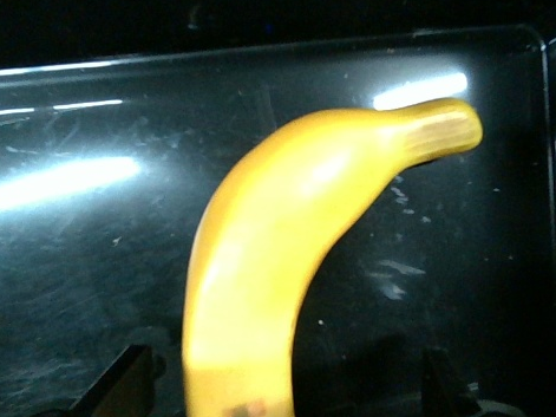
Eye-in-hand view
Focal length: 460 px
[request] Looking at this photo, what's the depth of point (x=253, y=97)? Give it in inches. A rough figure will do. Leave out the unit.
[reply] 6
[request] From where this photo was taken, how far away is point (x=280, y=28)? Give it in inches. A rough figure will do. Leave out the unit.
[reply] 6
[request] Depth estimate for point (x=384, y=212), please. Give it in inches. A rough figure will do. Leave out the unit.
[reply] 6
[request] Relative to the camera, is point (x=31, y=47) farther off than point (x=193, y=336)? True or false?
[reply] true
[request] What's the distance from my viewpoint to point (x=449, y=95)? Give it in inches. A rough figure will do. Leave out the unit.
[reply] 6
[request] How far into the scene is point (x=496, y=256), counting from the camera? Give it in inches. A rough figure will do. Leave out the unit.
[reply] 6
